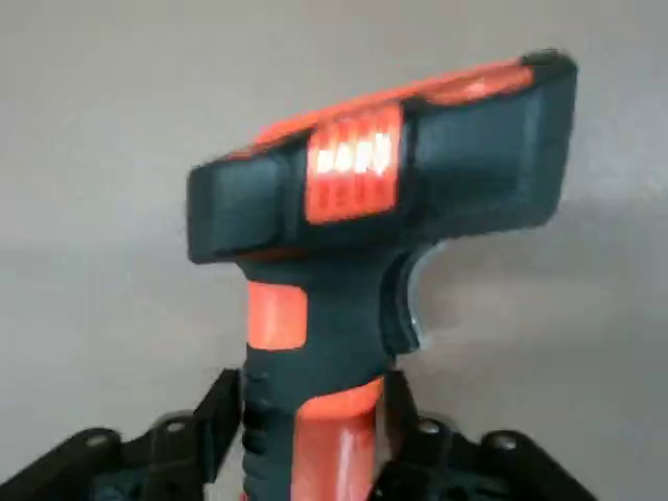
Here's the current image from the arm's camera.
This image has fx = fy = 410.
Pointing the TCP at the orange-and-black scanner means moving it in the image up.
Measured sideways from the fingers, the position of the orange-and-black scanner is 7 mm right.
